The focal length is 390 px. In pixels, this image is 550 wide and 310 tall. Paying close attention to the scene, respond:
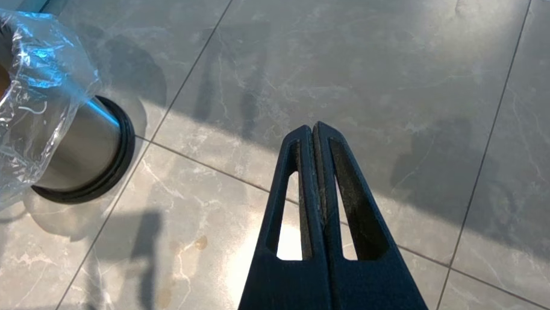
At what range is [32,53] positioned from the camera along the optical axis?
0.502m

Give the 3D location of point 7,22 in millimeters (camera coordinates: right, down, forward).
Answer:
(-354, -175, 510)

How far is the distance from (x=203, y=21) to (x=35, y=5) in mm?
349

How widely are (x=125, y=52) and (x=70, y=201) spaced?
1.051 feet

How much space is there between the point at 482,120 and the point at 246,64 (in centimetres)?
45.2

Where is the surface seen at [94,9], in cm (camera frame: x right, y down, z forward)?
(-39.6, -31.7, 84.2)

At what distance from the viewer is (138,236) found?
68.4 cm

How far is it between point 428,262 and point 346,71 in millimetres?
373

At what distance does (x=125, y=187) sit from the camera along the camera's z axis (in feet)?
2.347

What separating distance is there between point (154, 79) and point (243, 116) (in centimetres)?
20.5

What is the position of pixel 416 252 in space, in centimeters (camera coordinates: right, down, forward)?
(23.0, 15.9, 62.1)

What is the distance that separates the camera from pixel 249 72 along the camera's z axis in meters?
0.761

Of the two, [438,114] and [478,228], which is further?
[438,114]

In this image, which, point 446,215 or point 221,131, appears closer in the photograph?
point 446,215

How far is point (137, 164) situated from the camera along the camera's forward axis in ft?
2.383

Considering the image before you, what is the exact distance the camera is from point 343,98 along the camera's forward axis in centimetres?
72.4

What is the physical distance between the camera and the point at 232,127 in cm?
72.9

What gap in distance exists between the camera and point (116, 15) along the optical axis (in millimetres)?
834

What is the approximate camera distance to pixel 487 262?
60.6 cm

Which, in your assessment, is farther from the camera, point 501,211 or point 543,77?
point 543,77

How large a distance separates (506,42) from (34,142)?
810 mm
